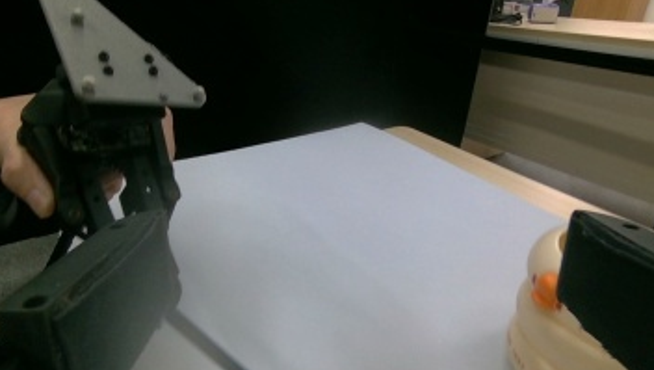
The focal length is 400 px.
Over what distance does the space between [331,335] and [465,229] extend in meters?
0.21

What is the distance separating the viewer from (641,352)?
7.2cm

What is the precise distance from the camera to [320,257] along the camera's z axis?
392 millimetres

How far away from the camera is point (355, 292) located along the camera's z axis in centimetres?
34.7

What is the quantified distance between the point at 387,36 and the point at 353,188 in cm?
73.8

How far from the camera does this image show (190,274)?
1.214ft

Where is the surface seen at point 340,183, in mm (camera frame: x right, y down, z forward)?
(18, -2, 532)

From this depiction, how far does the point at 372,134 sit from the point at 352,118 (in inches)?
18.42

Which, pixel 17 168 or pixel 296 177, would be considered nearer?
pixel 17 168

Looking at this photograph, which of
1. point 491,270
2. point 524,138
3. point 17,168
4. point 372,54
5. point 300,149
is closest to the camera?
point 17,168

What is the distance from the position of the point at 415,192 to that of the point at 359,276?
0.18 m

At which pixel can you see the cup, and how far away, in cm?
[563,356], 22.6 cm

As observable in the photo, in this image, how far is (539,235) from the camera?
42.4cm

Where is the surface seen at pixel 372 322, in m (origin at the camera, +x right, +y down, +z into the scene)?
(0.036, 0.109, 0.317)

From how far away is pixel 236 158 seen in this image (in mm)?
603

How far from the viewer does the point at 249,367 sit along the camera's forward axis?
27.9cm

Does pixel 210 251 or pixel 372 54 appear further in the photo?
pixel 372 54

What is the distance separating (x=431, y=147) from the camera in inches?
27.61
